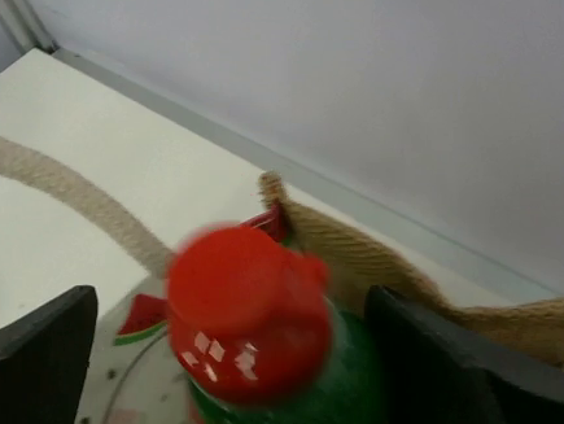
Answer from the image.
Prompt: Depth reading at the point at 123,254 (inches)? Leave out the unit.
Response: 13.7

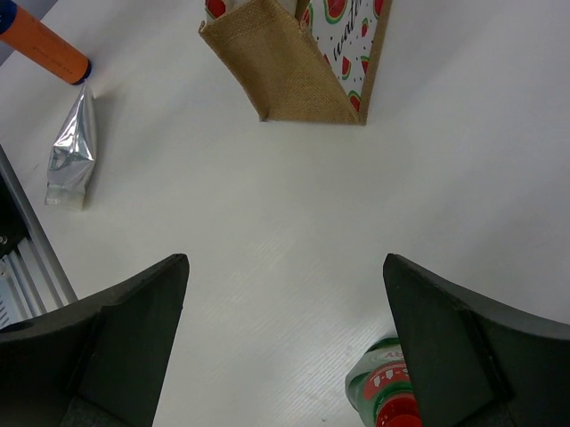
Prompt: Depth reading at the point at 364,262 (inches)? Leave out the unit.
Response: 14.5

